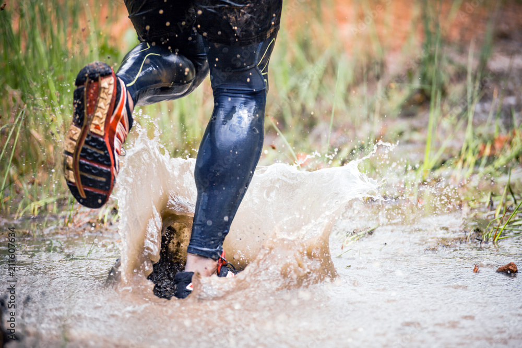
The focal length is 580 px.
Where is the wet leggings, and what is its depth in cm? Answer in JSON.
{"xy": [223, 126], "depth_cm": 115.5}
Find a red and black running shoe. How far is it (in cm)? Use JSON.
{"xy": [96, 134], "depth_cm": 105.8}
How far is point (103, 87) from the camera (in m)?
1.056
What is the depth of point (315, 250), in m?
1.221
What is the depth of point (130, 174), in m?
1.250
